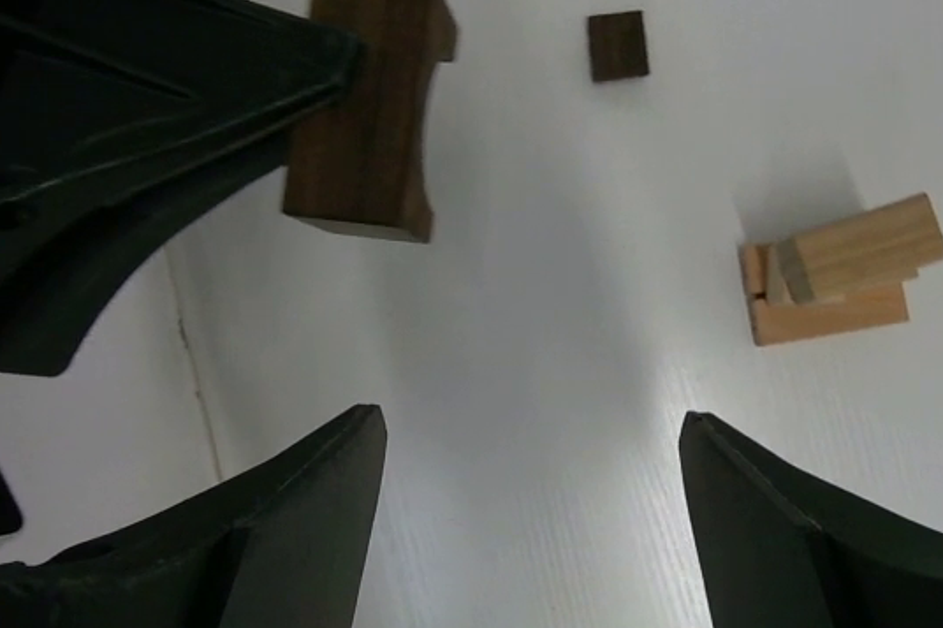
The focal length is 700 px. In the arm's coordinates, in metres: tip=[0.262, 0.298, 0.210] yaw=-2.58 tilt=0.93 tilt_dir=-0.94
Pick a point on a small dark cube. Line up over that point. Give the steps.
Small dark cube: at (618, 41)
Spot straight below the gripper: (565, 401)
Offset right in the image ≈ 0.029 m
Offset up in the image ≈ 0.187 m
Image right, in the arm's axes = (cos(yaw), sin(yaw)) = (cos(-2.58), sin(-2.58)) = (-0.846, -0.533)
Image up, in the arm's axes = (-sin(yaw), cos(yaw)) = (0.533, -0.846)
Move = offset right × image right + offset up × image up = 0.029 × (-0.846, -0.533) + 0.187 × (0.533, -0.846) = (0.075, -0.174) m
Target = tip + move = (0.262, 0.298) + (0.075, -0.174) = (0.337, 0.124) m
Distance to move = √(0.075² + (-0.174)²) = 0.189 m
Lined up before moving (within 0.02 m)? 0.189 ≥ 0.02, so no
